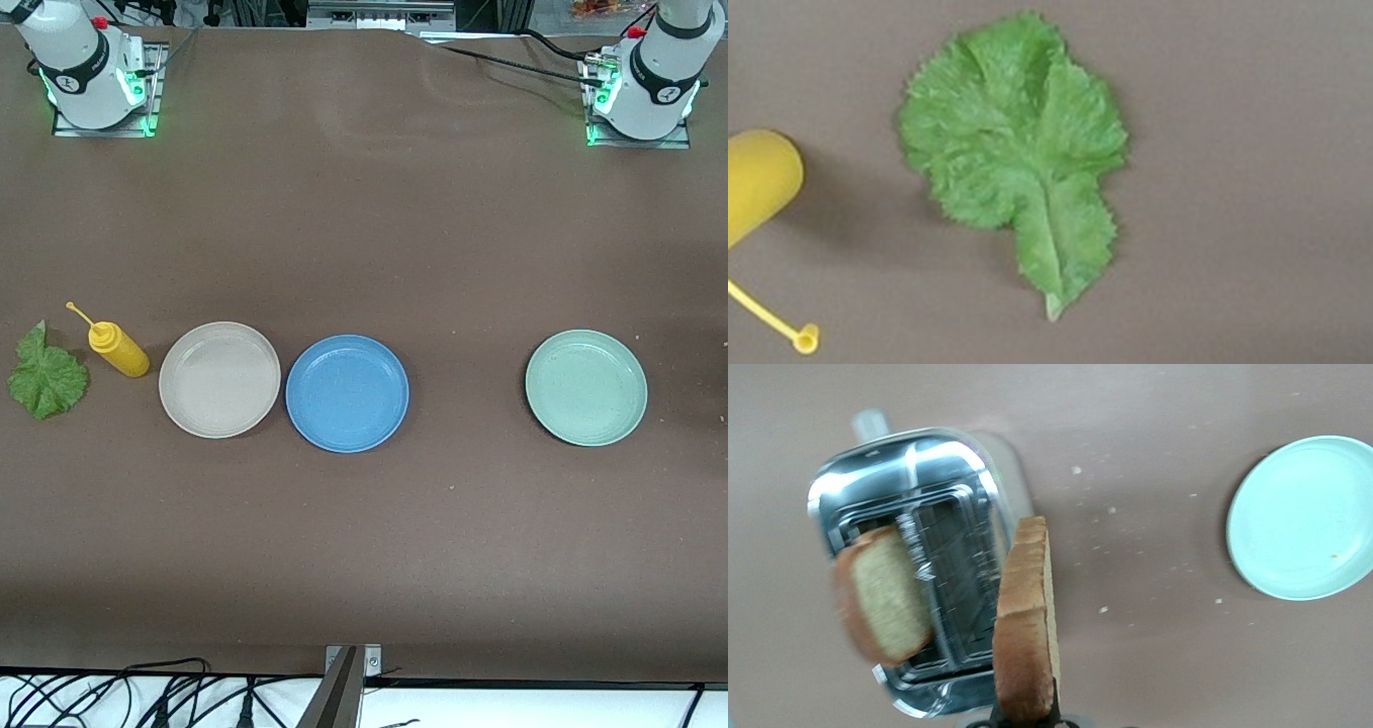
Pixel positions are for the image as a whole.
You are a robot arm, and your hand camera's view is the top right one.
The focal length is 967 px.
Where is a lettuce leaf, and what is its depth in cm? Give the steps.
Position in the image: (1015, 148)
Edge pixels: (938, 55), (1116, 244)
Size in pixels = √((1116 − 938)² + (244 − 55)²) = 260 px
Physical size ≈ 14.4 cm
Distance = focal length × physical size ÷ size in pixels = 967 × 14.4 ÷ 260 = 53.6 cm
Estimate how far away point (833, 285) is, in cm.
56.0
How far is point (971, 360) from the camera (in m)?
0.57
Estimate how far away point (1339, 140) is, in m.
0.55
